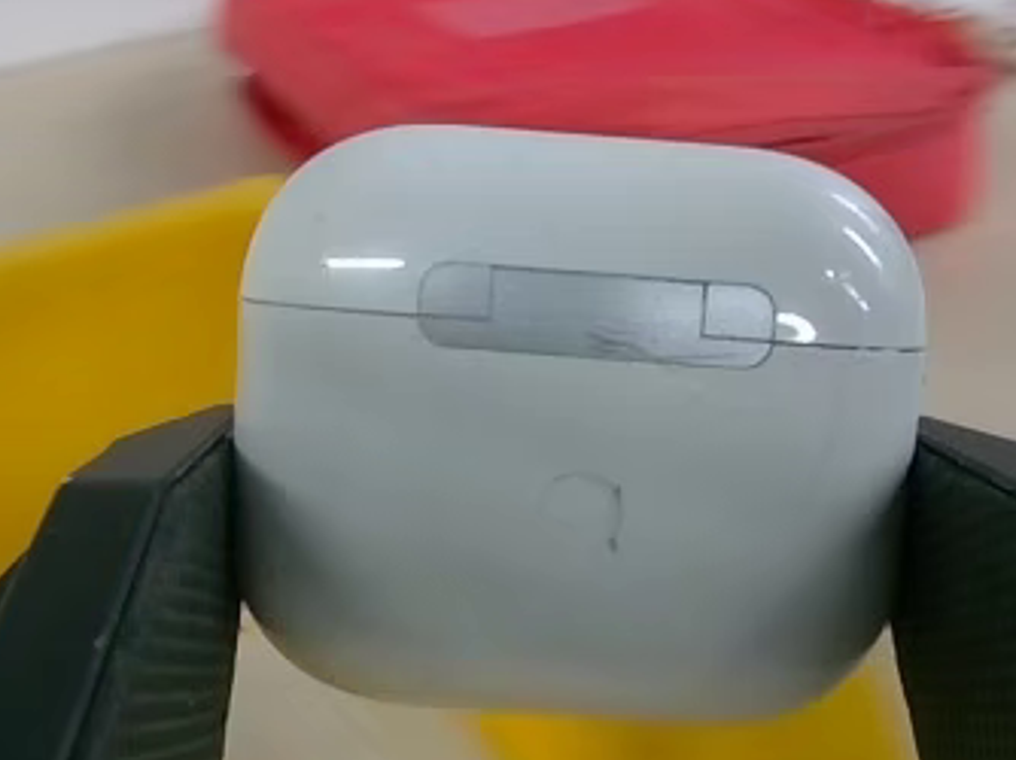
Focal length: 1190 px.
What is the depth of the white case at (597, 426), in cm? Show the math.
Real span ≈ 5.0 cm
Edges: (235, 401), (912, 449)
Span in pixels = √((912 - 235)² + (449 - 401)²) = 679 px
Depth = focal length · real span / span in pixels = 1190 · 5.0 / 679 = 8.8 cm
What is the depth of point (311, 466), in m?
0.09
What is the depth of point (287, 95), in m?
0.40
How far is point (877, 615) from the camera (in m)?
0.09
